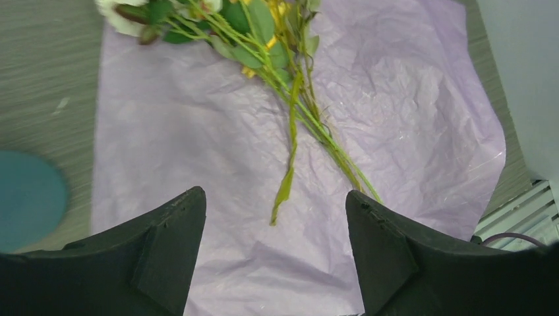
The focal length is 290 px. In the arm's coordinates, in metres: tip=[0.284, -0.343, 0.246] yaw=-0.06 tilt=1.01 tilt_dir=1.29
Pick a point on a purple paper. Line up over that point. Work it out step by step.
Purple paper: pixel (191, 131)
Going straight down, the gripper lands at: (219, 190)
Offset right in the picture ≈ -0.036 m
Offset up in the picture ≈ 0.072 m
Picture right, in the arm's axes = (cos(yaw), sin(yaw)) = (cos(-0.06), sin(-0.06)) = (0.998, -0.060)
Picture up, in the arm's axes = (-sin(yaw), cos(yaw)) = (0.060, 0.998)
Move = offset right × picture right + offset up × picture up = -0.036 × (0.998, -0.060) + 0.072 × (0.060, 0.998) = (-0.032, 0.074) m
New position = tip + move = (0.284, -0.343) + (-0.032, 0.074) = (0.252, -0.269) m
Length of the move = √((-0.032)² + 0.074²) = 0.081 m
Lined up before moving (within 0.02 m)? 0.081 ≥ 0.02, so no
